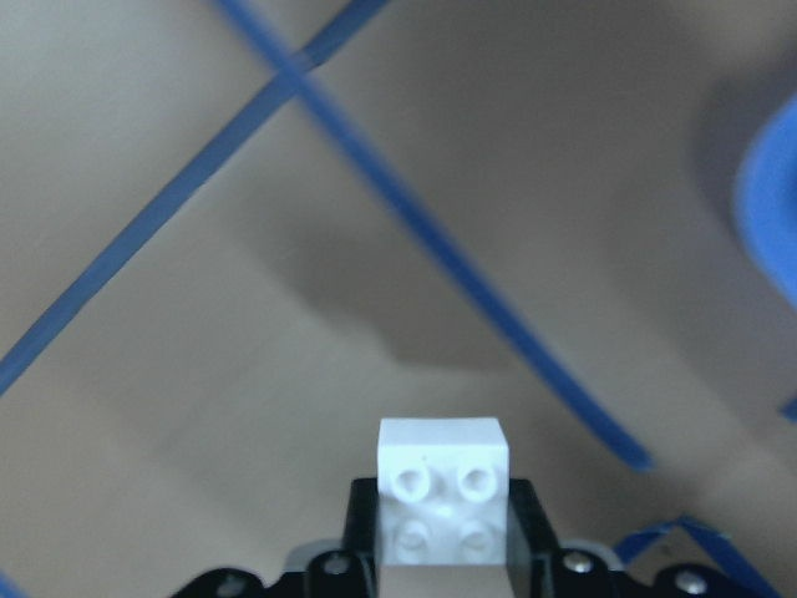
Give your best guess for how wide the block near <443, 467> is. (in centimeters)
approximately 3 cm

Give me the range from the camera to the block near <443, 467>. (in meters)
approximately 0.15 m

